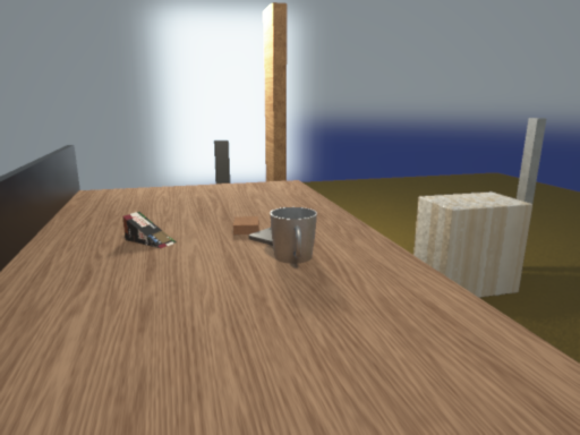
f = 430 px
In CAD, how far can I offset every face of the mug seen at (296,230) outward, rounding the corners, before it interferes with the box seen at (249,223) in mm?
118
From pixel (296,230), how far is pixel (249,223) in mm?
239
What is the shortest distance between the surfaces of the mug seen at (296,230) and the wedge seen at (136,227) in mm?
221
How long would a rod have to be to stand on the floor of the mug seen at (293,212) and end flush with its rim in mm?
85
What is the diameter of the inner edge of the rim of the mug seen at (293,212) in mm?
85
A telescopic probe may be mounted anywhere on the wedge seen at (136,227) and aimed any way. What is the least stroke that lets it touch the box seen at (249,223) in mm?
124
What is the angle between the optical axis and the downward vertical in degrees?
74
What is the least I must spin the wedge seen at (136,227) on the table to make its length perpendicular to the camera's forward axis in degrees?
29
